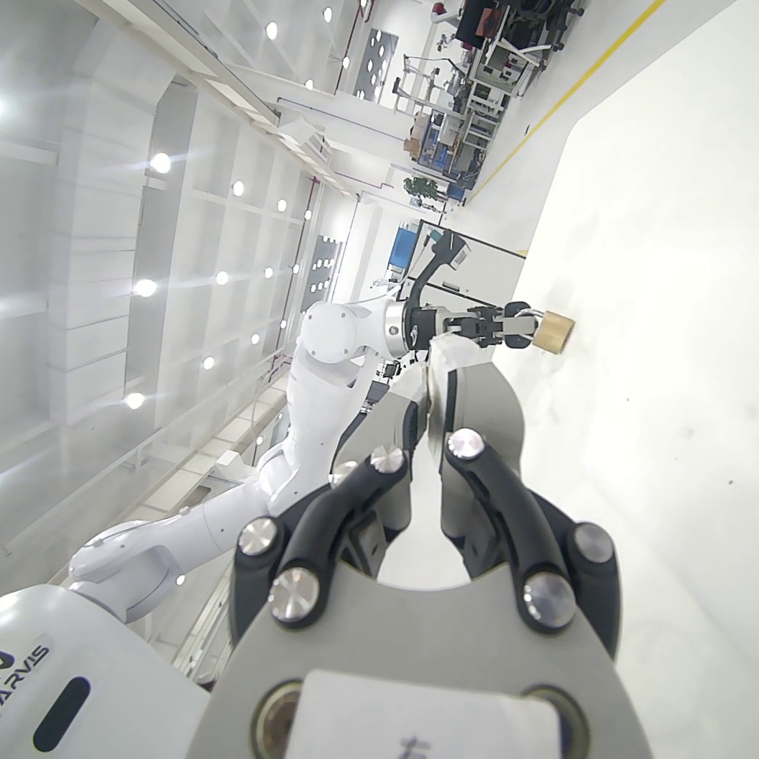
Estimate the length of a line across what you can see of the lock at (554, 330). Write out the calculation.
Physical size ~ 4.4 cm
Opposite edges: (545, 350), (561, 315)
Apparent size = sqrt((561 - 545)**2 + (350 - 315)**2) = 38 px
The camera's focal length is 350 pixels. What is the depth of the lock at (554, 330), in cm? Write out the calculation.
Distance from the camera = focal length * physical size / apparent size = 350 * 4.4 / 38 = 40.5 cm
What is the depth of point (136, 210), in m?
3.35
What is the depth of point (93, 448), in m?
3.61
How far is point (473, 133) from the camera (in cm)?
580.2
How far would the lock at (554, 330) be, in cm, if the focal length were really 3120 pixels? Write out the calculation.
Distance from the camera = focal length * physical size / apparent size = 3120 * 4.4 / 38 = 361.3 cm
